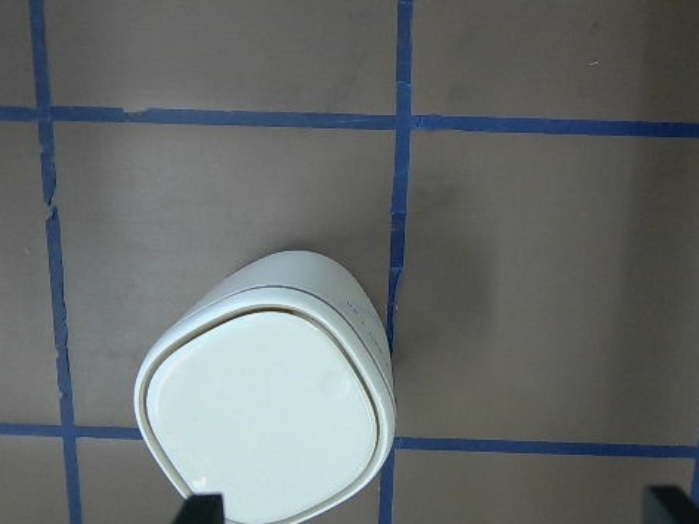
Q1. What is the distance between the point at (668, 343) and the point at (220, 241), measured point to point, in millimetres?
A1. 330 millimeters

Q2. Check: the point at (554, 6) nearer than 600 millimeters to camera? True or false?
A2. True

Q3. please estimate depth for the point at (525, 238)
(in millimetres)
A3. 472 millimeters

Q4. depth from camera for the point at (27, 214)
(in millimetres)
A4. 492 millimeters

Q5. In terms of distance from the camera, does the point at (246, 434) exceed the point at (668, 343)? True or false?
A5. False

